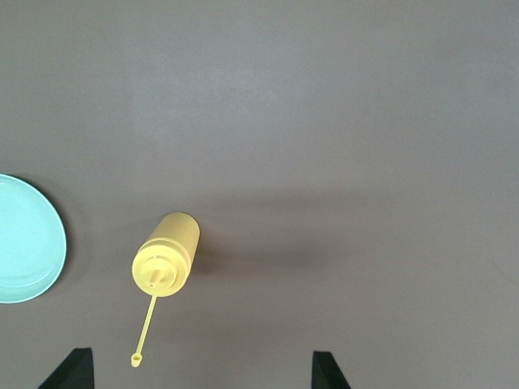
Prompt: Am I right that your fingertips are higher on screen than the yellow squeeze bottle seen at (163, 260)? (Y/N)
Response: N

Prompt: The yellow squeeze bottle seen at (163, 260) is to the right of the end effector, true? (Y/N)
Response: N

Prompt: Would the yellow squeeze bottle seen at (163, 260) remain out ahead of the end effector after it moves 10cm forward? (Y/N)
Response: Y

